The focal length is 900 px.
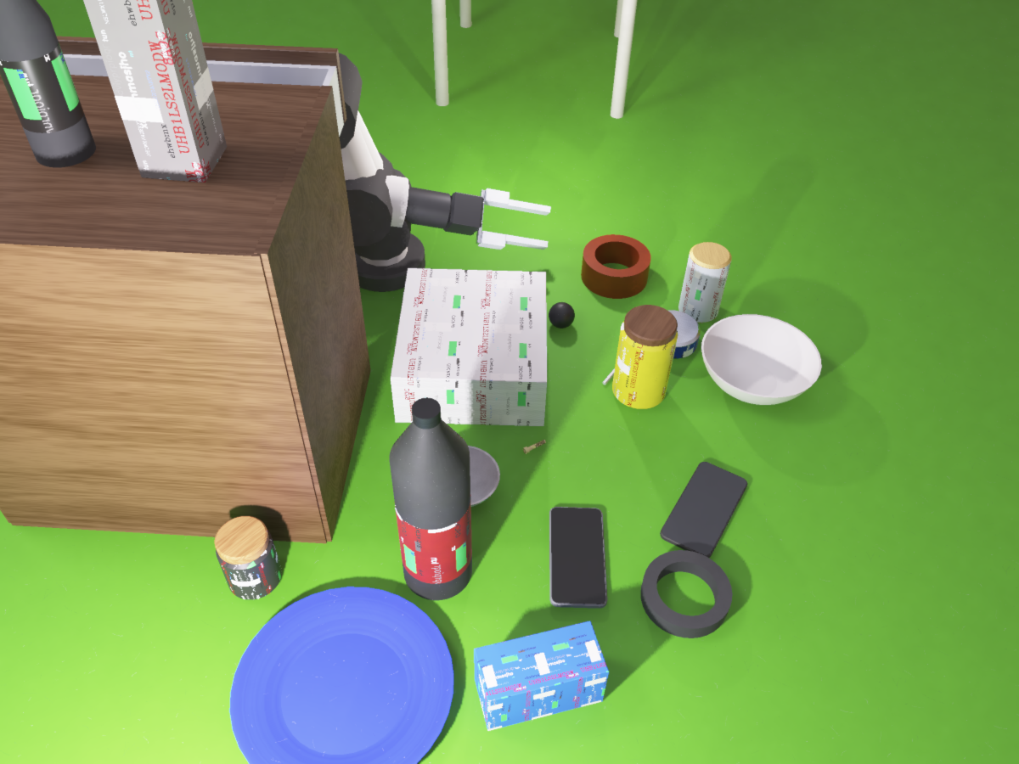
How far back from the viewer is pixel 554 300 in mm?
1513

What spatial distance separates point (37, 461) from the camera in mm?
1076

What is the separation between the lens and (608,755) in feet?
3.25

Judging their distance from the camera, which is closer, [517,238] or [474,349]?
[474,349]

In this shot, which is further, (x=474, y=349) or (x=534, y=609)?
(x=474, y=349)

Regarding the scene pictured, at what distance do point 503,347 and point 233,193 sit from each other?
0.50 meters

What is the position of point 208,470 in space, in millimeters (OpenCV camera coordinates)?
(-360, 106, 1071)

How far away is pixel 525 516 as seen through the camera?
1.21m

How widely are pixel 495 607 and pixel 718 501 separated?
342 mm

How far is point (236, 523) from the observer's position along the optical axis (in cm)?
107.8

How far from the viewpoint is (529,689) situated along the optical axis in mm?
960

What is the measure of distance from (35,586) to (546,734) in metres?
0.66

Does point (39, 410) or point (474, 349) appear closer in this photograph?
point (39, 410)

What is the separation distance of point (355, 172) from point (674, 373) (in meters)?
0.58

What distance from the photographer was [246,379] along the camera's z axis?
0.95 metres

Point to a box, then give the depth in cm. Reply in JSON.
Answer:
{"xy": [539, 675], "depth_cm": 97.1}

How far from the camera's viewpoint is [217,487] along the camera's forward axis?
1.09m

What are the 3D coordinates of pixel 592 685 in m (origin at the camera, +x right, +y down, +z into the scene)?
(0.092, 0.336, 0.991)
